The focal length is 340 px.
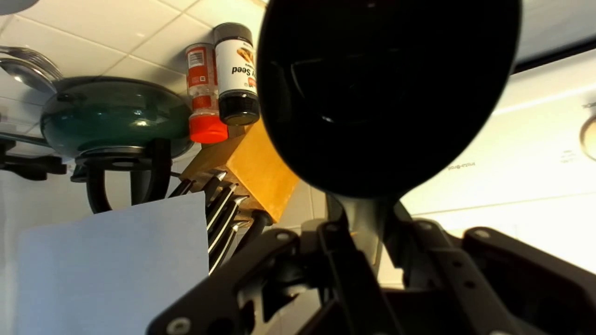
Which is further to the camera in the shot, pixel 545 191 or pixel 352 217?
pixel 545 191

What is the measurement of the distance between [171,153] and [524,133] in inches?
17.80

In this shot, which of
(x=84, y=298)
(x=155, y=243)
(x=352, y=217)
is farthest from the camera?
(x=84, y=298)

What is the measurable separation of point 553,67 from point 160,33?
1.414 ft

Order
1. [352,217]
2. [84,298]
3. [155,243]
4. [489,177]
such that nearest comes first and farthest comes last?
[352,217] → [155,243] → [489,177] → [84,298]

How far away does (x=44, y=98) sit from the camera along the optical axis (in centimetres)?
49.7

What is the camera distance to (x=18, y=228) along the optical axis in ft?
2.286

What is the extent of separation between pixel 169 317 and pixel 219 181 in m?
0.364

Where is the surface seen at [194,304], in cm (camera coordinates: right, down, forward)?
(-2.8, 3.5, 8.8)

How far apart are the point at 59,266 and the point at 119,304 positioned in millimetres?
186

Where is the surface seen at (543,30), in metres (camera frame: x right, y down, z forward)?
(0.263, -0.151, 0.370)

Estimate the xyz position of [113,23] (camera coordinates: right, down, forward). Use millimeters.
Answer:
(-201, -158, 367)

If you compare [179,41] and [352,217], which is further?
[179,41]

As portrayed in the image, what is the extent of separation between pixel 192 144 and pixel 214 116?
17.4cm

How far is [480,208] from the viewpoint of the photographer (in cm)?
43.1

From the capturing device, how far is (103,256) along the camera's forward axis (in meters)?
0.442

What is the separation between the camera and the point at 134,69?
1.516ft

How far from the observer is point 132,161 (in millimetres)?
498

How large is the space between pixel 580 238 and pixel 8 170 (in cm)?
95.3

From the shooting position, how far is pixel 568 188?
384 millimetres

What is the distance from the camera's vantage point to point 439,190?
1.477ft

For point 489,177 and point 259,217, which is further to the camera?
point 259,217

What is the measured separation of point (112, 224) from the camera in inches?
16.91
